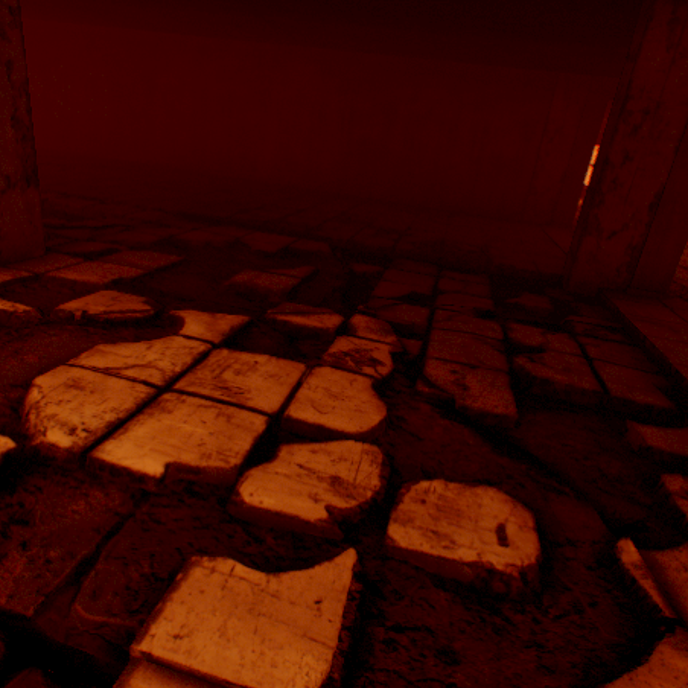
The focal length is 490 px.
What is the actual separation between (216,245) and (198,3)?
426 cm

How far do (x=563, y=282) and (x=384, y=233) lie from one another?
239 centimetres

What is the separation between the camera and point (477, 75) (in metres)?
9.00

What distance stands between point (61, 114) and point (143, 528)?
41.5ft

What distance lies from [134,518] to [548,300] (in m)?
4.49

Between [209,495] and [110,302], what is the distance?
1.90 meters

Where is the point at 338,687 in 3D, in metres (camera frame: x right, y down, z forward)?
(-0.01, 0.83, 1.21)

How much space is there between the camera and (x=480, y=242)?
6857 mm

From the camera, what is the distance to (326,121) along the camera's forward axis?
9.88 metres

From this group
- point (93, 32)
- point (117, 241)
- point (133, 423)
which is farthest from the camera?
point (93, 32)

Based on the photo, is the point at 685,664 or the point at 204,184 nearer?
the point at 685,664

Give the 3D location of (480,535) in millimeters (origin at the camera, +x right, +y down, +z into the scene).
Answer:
(469, 658, 1702)

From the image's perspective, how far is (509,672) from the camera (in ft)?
4.51

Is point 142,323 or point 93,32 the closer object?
point 142,323

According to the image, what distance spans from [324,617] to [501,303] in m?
3.77

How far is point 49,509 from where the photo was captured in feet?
5.41

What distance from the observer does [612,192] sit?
4825 mm

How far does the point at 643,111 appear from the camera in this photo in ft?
14.8

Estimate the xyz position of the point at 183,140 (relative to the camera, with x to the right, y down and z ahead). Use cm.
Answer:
(-358, -453, 1070)

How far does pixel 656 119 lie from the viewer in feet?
14.8

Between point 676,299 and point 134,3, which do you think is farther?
point 134,3

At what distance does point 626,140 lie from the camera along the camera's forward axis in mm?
4640

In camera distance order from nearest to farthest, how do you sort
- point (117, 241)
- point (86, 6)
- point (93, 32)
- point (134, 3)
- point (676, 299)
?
point (117, 241) → point (676, 299) → point (134, 3) → point (86, 6) → point (93, 32)
